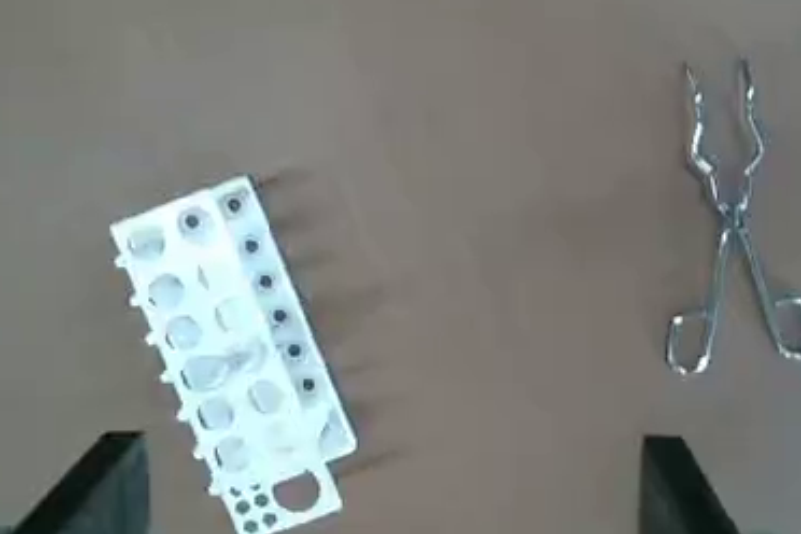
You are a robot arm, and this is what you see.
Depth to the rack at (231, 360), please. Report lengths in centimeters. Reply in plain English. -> Seen from the camera, the rack at (231, 360) lies at a depth of 53.0 cm.
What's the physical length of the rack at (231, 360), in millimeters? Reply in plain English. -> The longest side of the rack at (231, 360) is approximately 223 mm.
